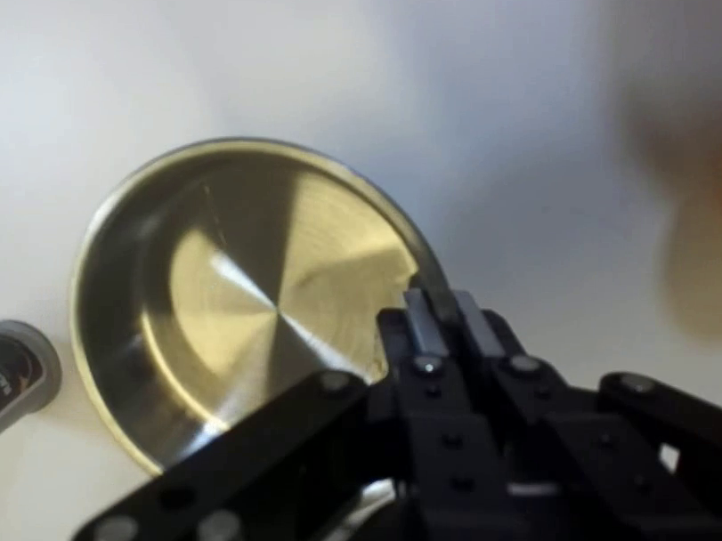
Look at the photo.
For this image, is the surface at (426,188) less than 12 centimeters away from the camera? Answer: no
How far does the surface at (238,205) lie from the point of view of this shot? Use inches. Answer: 7.0
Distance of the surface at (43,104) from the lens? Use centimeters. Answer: 25.6
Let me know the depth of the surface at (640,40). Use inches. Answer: 8.5
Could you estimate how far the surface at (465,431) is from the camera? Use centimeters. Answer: 10.3
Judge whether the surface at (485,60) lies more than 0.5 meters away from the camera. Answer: no
